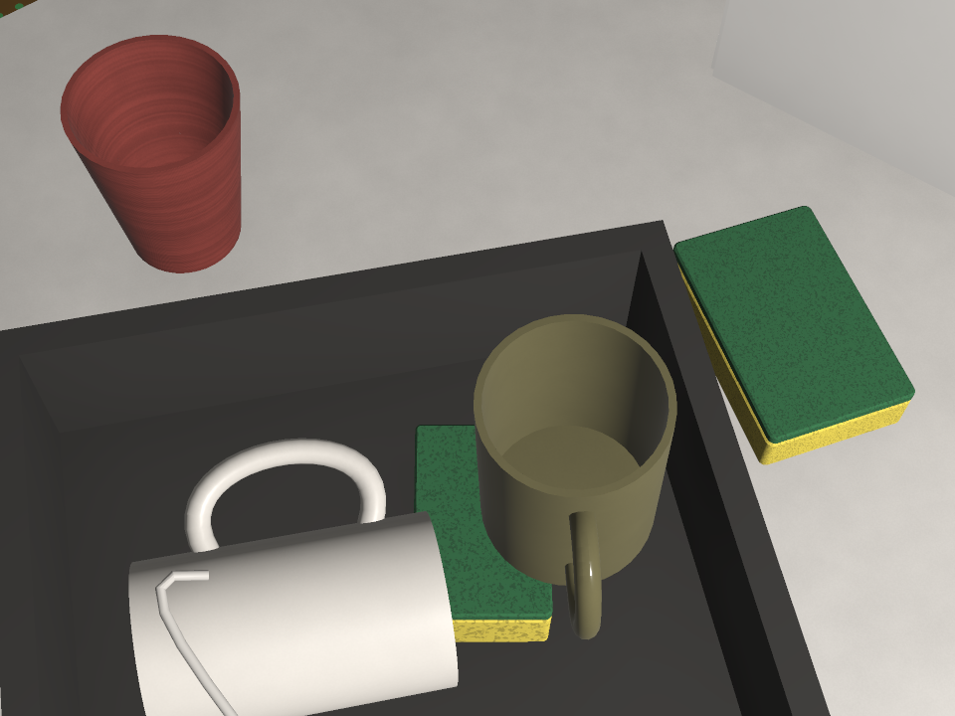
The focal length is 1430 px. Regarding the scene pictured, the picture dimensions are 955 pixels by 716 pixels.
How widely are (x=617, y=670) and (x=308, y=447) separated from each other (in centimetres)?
17.1

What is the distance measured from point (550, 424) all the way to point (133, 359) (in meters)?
0.184

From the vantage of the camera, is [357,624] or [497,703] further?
[497,703]

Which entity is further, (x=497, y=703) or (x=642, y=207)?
(x=642, y=207)

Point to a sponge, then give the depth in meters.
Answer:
(790, 335), 0.666 meters

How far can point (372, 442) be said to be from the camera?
0.664m

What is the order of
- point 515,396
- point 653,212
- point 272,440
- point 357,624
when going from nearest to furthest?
1. point 357,624
2. point 515,396
3. point 272,440
4. point 653,212

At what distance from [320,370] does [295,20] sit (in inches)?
9.37

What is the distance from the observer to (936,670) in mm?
616

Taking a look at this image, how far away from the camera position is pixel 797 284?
2.231 feet

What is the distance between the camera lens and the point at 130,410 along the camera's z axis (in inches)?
25.98

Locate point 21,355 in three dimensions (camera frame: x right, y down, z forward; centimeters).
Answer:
(-19.3, -0.1, 60.2)

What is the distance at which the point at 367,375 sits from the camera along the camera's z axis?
2.225 ft

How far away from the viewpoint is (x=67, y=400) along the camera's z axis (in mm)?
641

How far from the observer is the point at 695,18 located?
80.4 centimetres

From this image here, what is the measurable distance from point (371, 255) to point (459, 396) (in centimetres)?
9.4

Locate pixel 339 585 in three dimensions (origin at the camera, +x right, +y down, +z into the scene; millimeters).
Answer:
(-50, 83, 520)

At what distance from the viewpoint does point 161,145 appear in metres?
0.713
